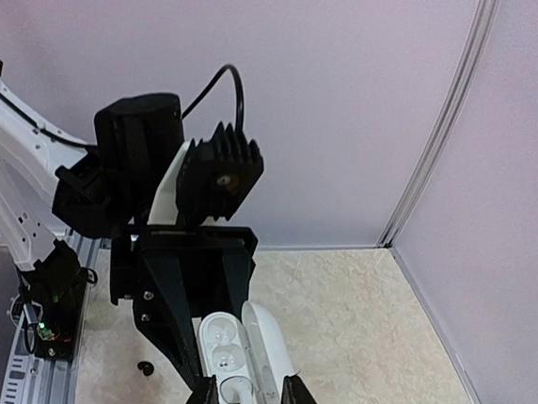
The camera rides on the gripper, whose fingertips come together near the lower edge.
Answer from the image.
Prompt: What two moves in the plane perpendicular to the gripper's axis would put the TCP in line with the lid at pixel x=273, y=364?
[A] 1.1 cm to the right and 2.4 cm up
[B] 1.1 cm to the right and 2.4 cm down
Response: [B]

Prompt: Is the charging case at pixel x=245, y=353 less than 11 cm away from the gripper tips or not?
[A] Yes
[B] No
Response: [A]

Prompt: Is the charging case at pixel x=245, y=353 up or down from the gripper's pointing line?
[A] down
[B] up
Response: [A]

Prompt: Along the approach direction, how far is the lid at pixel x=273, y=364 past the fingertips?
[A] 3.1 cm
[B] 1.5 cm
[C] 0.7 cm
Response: [A]

